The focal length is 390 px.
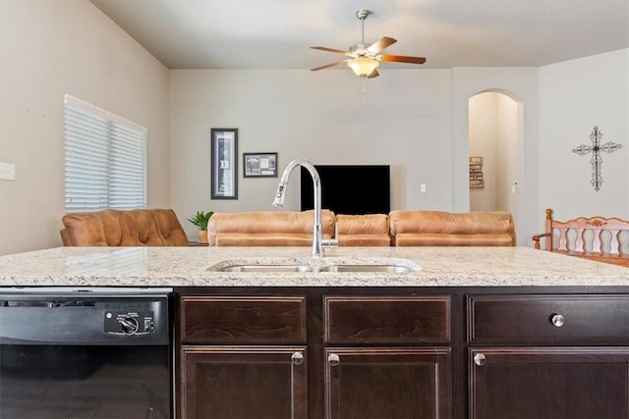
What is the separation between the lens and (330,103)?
5.48 metres

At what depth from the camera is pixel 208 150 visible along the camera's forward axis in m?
5.49

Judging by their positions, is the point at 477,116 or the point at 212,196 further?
the point at 477,116

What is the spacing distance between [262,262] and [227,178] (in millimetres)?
4177

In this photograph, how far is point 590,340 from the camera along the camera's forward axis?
1.06 m

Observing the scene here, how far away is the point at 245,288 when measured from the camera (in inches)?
43.1

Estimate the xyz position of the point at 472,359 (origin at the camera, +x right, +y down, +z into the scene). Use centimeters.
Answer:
(43, 41, 108)

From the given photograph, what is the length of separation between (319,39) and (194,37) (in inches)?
54.9

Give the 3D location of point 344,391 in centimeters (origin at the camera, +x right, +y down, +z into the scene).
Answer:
(8, 51, 109)

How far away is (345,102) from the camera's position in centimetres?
548

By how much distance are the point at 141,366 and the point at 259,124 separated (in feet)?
15.4

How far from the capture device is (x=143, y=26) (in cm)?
402

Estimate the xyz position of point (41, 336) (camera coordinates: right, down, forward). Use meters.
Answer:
(-0.74, 0.35, 1.07)

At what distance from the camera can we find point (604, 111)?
192 inches

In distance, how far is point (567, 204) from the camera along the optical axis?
5.15m

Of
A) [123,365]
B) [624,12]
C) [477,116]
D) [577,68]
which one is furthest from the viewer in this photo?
[477,116]

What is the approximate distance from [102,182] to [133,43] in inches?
66.3

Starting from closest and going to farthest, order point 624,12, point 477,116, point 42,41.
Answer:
point 42,41
point 624,12
point 477,116

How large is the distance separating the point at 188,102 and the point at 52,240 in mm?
3124

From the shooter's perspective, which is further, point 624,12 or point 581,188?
point 581,188

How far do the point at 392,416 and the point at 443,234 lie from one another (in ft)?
5.82

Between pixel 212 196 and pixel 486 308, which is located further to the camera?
pixel 212 196

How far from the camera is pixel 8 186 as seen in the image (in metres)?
2.47
